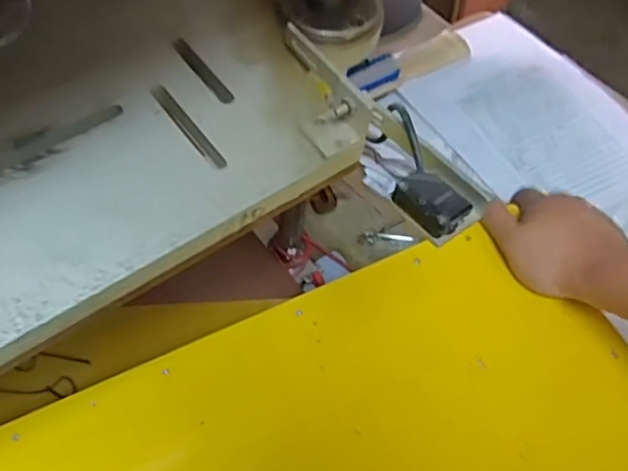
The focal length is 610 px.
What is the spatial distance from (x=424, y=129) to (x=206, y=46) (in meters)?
0.440

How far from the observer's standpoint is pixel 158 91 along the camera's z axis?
1.088 ft

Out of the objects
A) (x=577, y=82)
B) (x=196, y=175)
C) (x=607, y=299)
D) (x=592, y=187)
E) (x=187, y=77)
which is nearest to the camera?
(x=196, y=175)

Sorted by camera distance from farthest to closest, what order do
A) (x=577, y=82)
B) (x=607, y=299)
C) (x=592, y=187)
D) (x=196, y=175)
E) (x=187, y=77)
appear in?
(x=577, y=82)
(x=592, y=187)
(x=607, y=299)
(x=187, y=77)
(x=196, y=175)

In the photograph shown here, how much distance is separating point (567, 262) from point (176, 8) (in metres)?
0.333

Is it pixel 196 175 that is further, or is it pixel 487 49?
pixel 487 49

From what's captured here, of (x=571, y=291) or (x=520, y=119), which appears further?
(x=520, y=119)

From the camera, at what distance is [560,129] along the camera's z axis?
740 mm

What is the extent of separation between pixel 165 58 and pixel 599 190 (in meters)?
0.533

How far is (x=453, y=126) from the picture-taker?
748 mm

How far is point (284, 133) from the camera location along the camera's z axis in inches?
12.72

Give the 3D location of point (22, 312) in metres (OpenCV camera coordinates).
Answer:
(-0.128, 0.034, 0.253)

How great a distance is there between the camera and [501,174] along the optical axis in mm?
717

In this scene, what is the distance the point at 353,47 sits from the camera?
37.8 cm

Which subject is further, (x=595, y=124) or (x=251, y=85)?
(x=595, y=124)

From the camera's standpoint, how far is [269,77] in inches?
13.58

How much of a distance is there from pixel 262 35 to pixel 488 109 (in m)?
0.459

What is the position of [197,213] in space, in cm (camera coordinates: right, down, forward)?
(-5.8, -1.1, 29.2)

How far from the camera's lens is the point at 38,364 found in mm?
513

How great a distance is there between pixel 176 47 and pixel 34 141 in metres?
0.098

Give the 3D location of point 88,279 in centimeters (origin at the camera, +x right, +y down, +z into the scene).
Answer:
(-10.3, 2.0, 26.6)

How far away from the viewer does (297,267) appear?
637 mm

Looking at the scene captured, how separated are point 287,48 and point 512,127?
455mm
